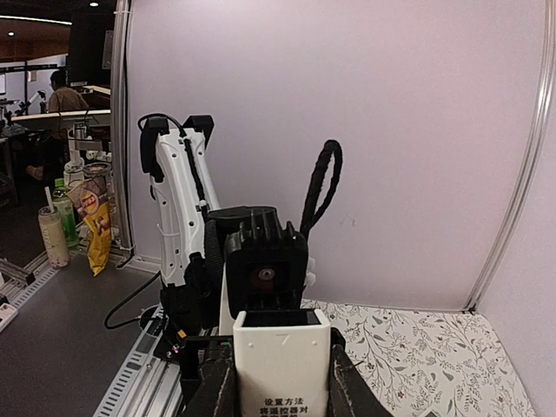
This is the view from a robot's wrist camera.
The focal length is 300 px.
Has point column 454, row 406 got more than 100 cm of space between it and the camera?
No
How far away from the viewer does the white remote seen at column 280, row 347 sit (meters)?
0.081 m
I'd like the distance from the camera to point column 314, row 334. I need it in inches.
3.2 in
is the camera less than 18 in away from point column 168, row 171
Yes
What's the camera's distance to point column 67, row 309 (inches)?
21.1 in
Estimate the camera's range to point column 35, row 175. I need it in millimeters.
2704 mm
